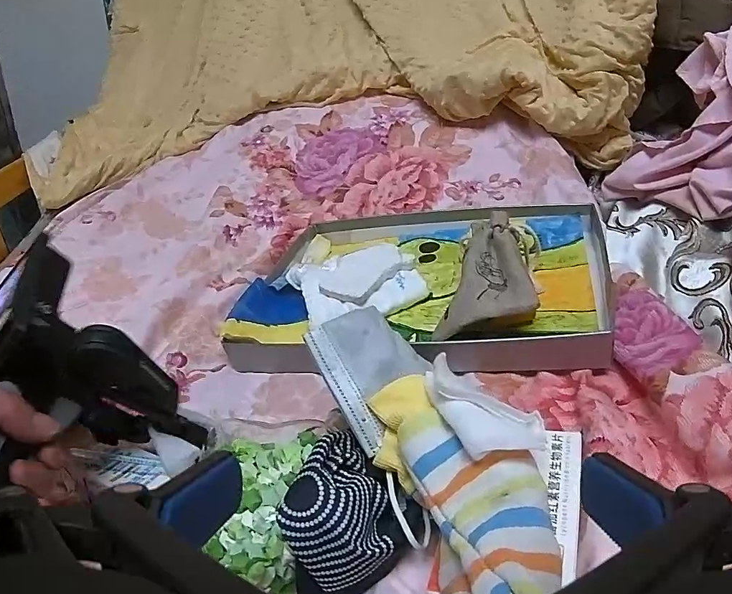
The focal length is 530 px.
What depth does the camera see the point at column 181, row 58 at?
984 mm.
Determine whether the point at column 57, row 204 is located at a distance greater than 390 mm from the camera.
Yes.
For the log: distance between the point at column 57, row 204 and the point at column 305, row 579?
780 mm.
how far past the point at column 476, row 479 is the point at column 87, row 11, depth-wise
975 mm.
